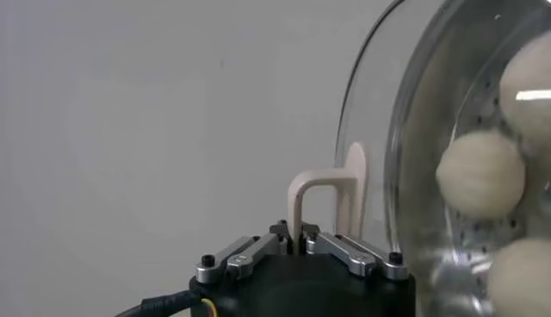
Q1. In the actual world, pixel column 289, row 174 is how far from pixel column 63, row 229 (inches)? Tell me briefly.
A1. It's about 18.2 inches.

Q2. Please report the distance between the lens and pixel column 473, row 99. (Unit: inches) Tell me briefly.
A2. Depth: 11.3 inches.

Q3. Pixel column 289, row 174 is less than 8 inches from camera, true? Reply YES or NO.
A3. NO

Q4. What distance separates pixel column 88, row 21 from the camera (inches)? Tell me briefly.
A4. That's 19.8 inches.

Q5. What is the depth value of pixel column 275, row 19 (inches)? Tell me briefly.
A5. Roughly 18.7 inches.

